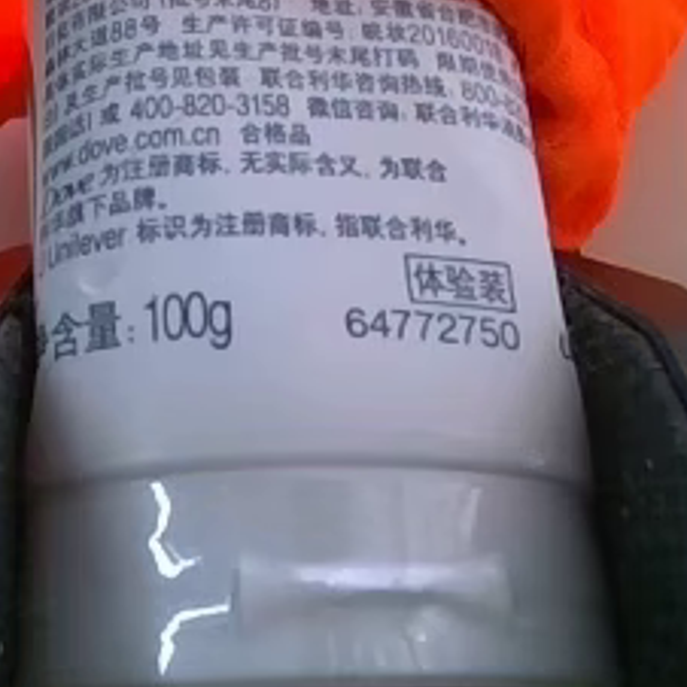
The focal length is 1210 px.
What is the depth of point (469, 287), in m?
0.077
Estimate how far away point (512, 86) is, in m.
0.087
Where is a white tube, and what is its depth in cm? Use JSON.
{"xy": [269, 320], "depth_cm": 7.4}
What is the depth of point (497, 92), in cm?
8.5
